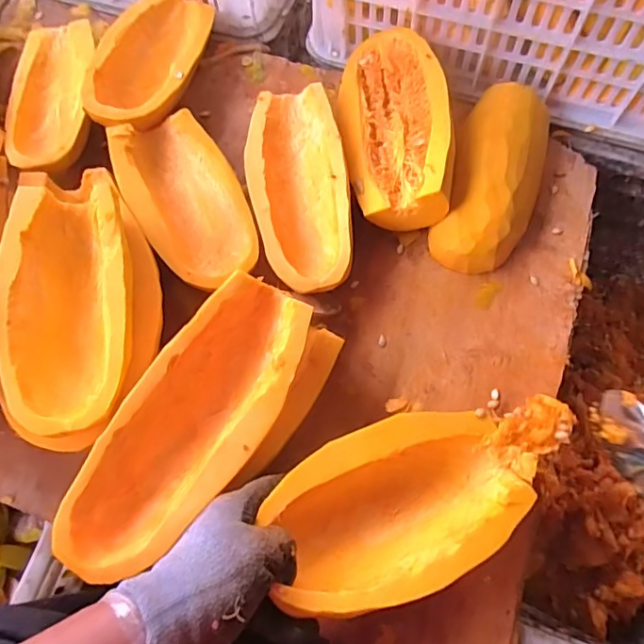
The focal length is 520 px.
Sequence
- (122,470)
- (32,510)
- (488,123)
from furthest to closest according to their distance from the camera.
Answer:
(488,123) > (32,510) > (122,470)

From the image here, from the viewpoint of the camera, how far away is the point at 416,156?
20.29 inches

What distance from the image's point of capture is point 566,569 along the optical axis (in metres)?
0.602

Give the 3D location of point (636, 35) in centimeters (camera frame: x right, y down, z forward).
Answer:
(30.2, -27.5, 48.7)

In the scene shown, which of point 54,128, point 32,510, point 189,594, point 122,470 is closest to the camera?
point 189,594

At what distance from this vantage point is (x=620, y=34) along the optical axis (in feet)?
1.613

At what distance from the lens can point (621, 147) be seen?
584 millimetres

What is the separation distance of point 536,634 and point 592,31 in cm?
55.3

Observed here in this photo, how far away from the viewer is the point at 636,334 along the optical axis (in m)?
0.731

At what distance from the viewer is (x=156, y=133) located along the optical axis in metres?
0.561

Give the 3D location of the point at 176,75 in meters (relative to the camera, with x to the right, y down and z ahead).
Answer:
(-0.157, -0.267, 0.564)

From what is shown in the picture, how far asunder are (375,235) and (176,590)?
37.2 centimetres

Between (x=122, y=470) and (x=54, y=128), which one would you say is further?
(x=54, y=128)

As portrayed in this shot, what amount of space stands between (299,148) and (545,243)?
28.3cm

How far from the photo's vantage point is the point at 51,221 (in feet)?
1.496

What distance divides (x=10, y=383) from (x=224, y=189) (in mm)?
265

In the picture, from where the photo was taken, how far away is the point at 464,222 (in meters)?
0.506

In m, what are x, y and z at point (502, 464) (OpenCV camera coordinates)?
(0.153, 0.120, 0.445)

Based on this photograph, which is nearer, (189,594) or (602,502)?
(189,594)

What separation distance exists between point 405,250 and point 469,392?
15.9 centimetres

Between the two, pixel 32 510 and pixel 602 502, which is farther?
pixel 602 502

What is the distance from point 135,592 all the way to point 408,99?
1.609 feet

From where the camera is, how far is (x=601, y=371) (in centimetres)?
65.5
